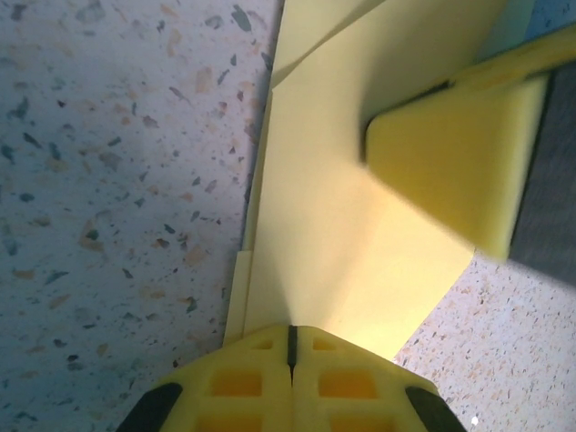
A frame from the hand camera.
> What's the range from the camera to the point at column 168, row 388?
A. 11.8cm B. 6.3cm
B
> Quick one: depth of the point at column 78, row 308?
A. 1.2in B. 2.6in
B
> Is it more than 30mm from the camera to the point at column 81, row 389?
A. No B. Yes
B
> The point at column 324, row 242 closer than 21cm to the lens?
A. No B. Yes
B
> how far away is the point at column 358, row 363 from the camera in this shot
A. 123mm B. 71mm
B
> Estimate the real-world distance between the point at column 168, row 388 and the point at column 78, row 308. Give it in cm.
2.3cm
